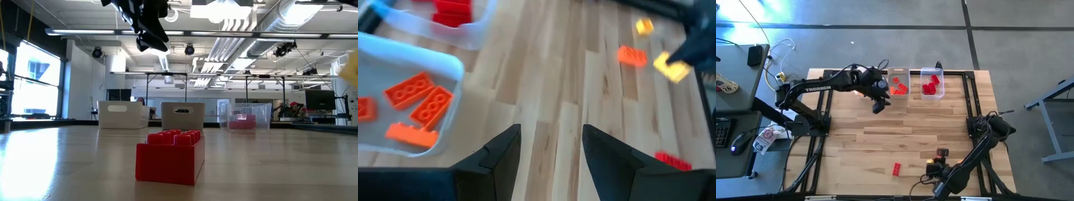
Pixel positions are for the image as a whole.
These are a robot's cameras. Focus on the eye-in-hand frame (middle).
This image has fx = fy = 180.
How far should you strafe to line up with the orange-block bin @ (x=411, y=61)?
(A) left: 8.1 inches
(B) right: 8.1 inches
(A)
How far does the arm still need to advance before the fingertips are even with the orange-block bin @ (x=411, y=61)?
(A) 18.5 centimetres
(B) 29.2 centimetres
(A)
